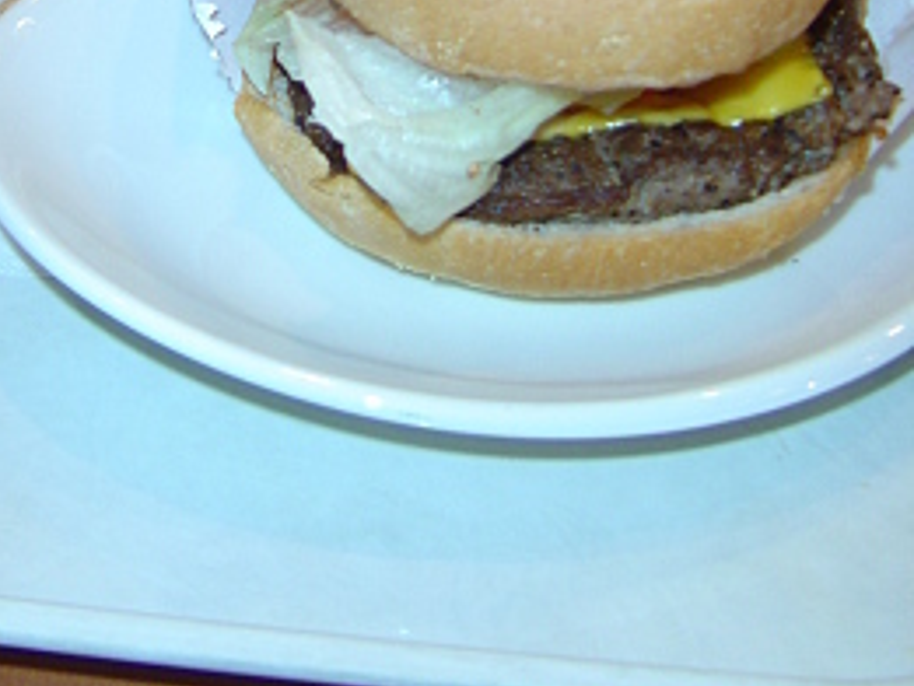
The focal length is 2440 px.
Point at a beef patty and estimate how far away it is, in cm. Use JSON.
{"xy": [684, 145], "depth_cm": 44.6}
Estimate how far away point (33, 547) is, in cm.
41.7
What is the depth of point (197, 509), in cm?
42.3
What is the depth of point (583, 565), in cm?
41.5
